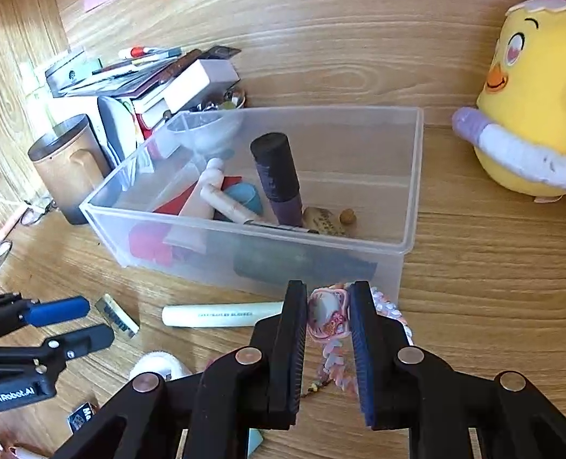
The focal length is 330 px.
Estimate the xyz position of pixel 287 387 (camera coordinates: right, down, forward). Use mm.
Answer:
(0, 36, 71)

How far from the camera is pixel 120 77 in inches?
13.70

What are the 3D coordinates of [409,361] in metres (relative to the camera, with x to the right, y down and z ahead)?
(0.030, 0.032, 0.072)

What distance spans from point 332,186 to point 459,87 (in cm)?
19.3

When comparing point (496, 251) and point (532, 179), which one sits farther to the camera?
point (496, 251)

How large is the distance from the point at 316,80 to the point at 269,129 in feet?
0.384

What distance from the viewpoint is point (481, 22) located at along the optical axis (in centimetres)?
25.3

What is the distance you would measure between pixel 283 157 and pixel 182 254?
4.05 inches

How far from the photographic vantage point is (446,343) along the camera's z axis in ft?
0.591

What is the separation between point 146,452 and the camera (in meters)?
0.052

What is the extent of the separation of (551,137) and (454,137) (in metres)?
0.173

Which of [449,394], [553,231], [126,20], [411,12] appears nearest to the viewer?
[449,394]

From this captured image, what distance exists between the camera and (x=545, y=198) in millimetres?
226

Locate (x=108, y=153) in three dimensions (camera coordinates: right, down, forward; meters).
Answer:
(-0.224, -0.092, 0.376)

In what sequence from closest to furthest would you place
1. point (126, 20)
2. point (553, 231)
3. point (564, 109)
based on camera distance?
point (564, 109)
point (553, 231)
point (126, 20)

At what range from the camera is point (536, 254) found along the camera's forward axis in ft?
0.663

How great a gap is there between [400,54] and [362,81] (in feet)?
0.190

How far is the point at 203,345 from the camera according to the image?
22.2 cm

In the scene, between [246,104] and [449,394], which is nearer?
[449,394]

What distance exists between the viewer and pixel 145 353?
0.740 ft

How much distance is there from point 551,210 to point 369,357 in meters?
0.265

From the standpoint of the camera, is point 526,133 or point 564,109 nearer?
point 564,109

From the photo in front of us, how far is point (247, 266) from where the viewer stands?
0.216 m
